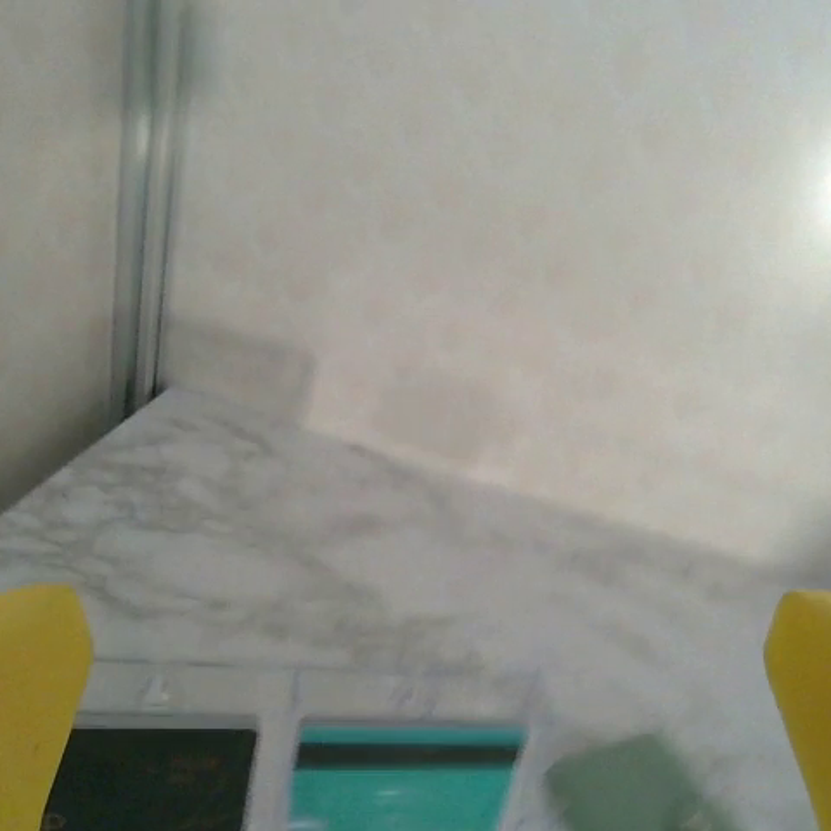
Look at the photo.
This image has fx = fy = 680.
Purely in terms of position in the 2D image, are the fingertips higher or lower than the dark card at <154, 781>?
In the 2D image, the fingertips appear higher than the dark card at <154, 781>.
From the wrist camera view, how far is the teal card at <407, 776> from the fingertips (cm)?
Around 18.6cm to the teal card at <407, 776>.
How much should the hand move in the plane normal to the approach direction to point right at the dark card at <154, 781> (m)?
Move the gripper 0.091m left and 0.146m down.
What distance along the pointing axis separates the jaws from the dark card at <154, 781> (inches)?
2.6in forward.
